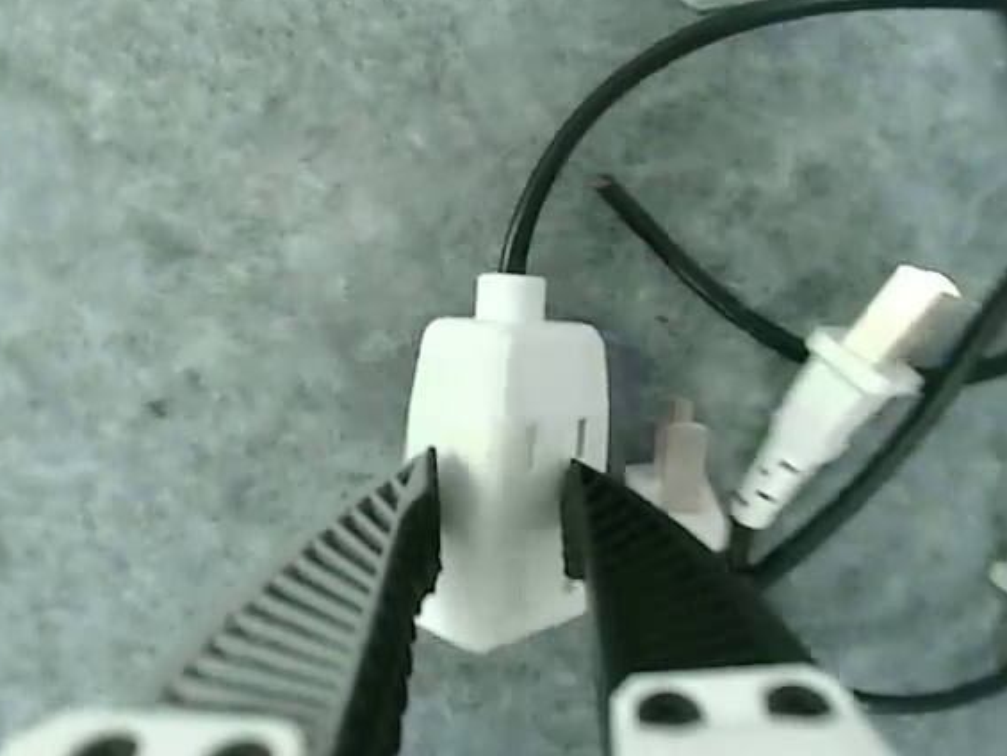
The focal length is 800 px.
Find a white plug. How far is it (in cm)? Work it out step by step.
Location: (512, 384)
Endpoints: (492, 647), (518, 277)
Size in the image = sqrt((518 - 492)^2 + (647 - 277)^2) = 371 px
Real size: about 5.4 cm
Depth = focal length * real size / size in the image = 800 * 5.4 / 371 = 11.6 cm
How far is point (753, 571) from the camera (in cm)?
14.2
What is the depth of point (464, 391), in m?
0.117
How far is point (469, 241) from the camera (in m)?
0.133
